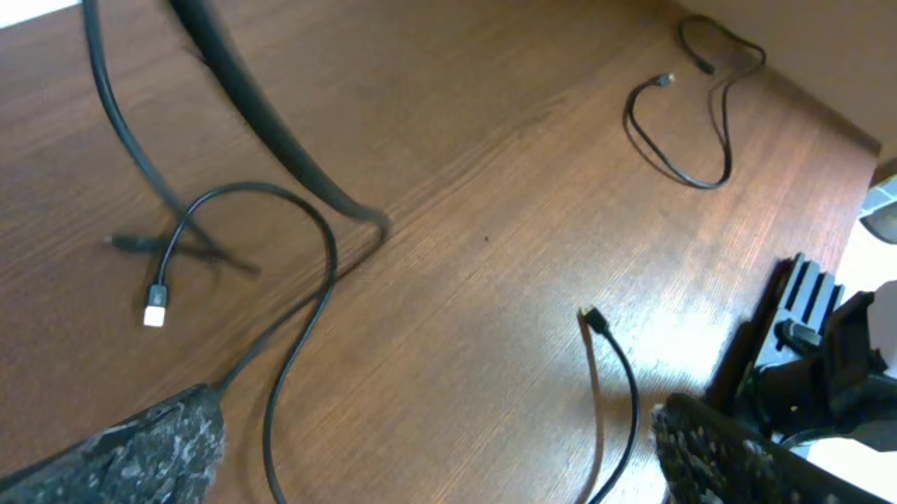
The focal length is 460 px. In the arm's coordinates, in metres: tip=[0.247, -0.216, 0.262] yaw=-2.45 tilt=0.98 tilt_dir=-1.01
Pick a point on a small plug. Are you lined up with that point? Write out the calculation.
Small plug: pixel (157, 296)
Spot straight below the gripper: (373, 480)
Gap right in the picture: about -0.176 m
Gap up in the picture: about 0.124 m
Picture right, in the arm's axes = (cos(yaw), sin(yaw)) = (cos(-2.45), sin(-2.45)) = (-0.770, -0.638)
Picture up, in the arm's axes = (-sin(yaw), cos(yaw)) = (0.638, -0.770)
Move = gap right * picture right + gap up * picture up = -0.176 * (-0.770, -0.638) + 0.124 * (0.638, -0.770) = (0.215, 0.017) m
New position = tip + move = (0.247, -0.216) + (0.215, 0.017) = (0.462, -0.199) m
Length of the move = sqrt(0.215^2 + 0.017^2) = 0.216 m
Lined up (within 0.02 m)? 0.216 >= 0.02, so no
